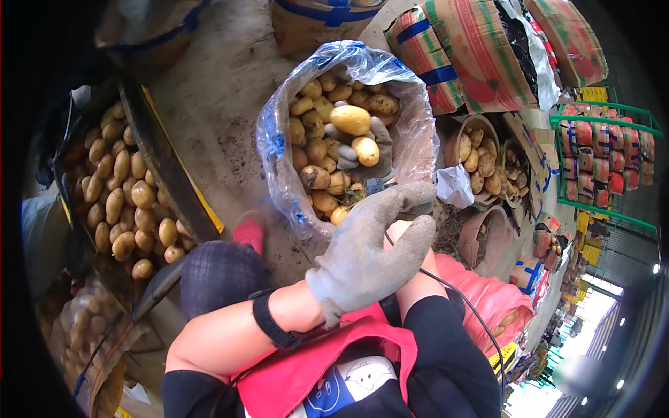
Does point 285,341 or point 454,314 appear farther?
point 454,314

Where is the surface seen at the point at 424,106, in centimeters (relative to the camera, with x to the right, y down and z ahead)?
(20.0, -30.2, 48.3)

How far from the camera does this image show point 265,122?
1.482ft

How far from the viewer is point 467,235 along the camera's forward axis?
3.062ft

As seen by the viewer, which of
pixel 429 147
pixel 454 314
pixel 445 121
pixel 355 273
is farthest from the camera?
pixel 445 121

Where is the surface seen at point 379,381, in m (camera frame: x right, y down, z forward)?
(0.035, 0.183, 0.191)

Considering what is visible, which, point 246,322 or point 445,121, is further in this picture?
point 445,121

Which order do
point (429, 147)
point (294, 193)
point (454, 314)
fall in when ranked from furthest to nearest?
1. point (429, 147)
2. point (294, 193)
3. point (454, 314)

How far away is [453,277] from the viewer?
779 millimetres

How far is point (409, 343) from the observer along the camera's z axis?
205 mm

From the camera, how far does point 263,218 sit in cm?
63.4

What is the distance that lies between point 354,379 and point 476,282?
0.721 meters

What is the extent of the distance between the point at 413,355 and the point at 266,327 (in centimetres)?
15.8

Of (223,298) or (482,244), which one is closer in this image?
(223,298)

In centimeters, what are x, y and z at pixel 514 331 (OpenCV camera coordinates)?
(68.1, 45.8, 59.0)

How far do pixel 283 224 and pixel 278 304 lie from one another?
0.506 meters

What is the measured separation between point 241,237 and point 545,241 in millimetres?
2349

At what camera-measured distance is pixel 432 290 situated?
324 mm

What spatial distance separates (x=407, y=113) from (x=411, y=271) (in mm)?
520

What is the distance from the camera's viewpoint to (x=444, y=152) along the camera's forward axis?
0.846 meters

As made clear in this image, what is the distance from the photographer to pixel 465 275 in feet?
2.615

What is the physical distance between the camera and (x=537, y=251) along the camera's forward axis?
163.6 centimetres

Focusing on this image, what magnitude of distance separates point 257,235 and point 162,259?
1.036 feet
